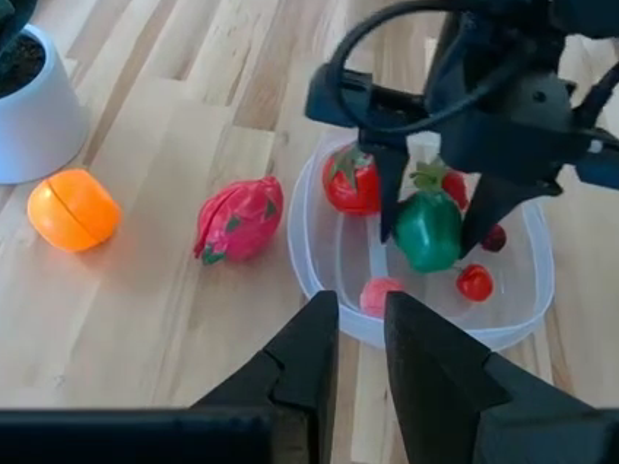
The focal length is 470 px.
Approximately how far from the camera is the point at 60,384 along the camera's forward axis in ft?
0.949

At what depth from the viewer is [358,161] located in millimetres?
332

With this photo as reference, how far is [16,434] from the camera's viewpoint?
0.035 metres

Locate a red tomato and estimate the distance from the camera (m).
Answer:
[352,181], 0.329 m

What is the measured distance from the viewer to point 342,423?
0.944ft

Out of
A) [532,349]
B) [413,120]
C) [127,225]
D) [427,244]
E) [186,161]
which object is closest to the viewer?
[413,120]

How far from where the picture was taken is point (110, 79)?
0.437 metres

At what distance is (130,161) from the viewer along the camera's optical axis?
387mm

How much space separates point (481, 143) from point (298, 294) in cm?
17.2

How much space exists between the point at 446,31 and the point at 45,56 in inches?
10.79

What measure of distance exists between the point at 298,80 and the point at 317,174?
15.3 centimetres

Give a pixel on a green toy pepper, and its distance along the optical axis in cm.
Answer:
(429, 235), 29.3 cm

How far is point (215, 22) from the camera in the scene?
19.54 inches

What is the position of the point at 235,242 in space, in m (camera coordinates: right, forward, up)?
(-0.049, 0.317, -0.007)

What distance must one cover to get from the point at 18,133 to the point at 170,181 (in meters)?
0.107

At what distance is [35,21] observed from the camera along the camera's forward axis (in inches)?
18.66

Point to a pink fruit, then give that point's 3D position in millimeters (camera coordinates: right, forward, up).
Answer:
[241, 218], at (-44, 314, 9)

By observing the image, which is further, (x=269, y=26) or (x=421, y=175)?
(x=269, y=26)

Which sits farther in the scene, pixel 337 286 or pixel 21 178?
pixel 21 178

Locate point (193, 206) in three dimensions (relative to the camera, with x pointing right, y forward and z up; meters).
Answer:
(-0.089, 0.367, 0.020)
